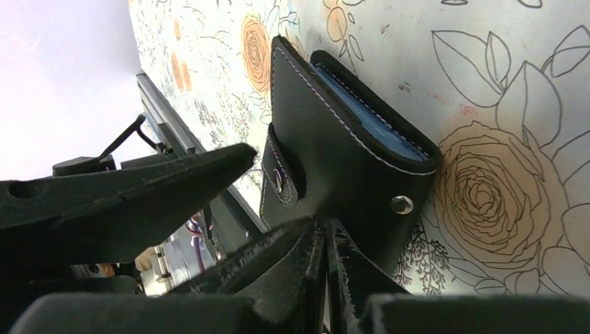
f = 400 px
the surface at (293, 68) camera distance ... 14cm
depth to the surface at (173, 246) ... 72cm
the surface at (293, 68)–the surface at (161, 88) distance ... 41cm
